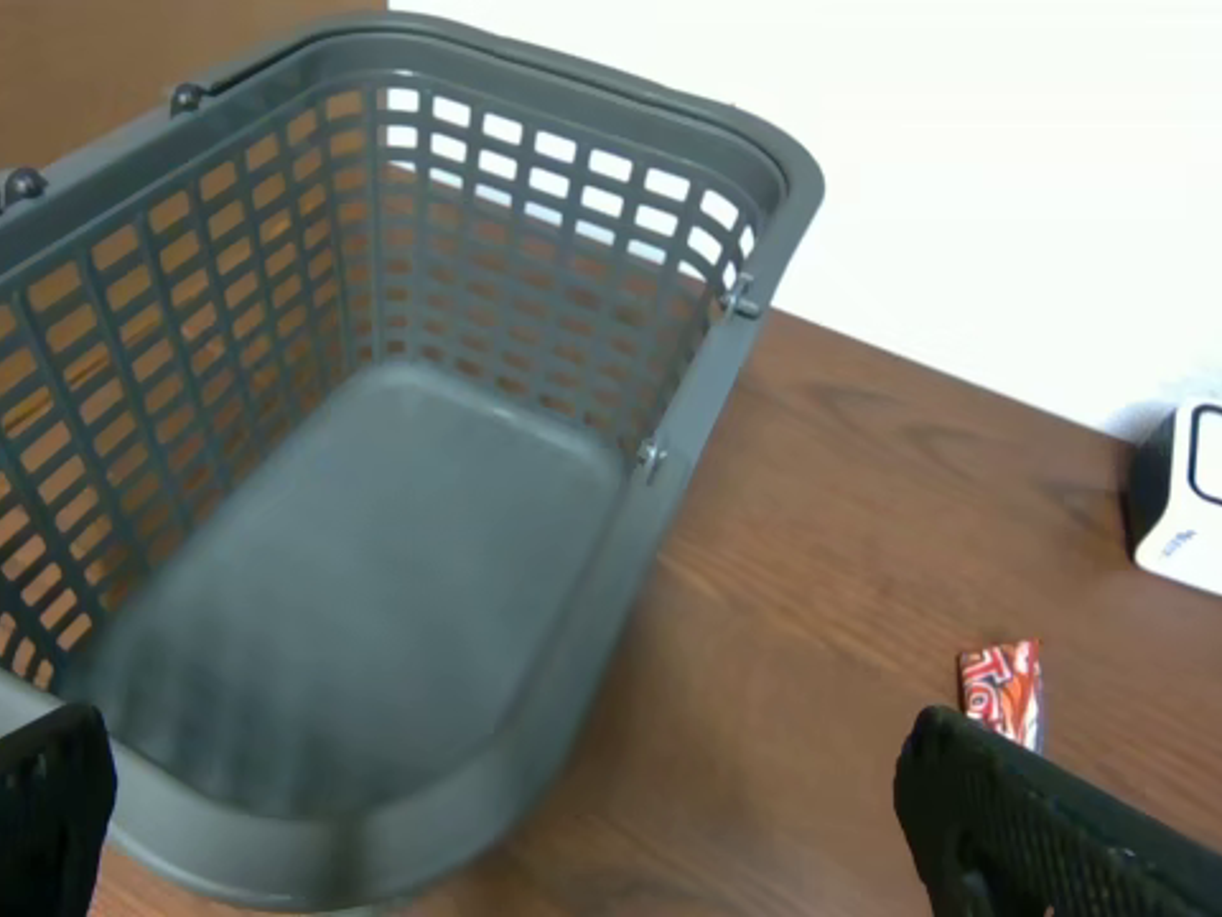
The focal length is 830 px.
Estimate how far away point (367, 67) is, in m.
0.493
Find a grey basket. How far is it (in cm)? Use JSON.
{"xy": [230, 419], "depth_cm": 51.9}
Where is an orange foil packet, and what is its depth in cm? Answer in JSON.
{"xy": [999, 673], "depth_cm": 50.7}
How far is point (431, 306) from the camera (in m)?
0.609
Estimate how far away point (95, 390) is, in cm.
40.9
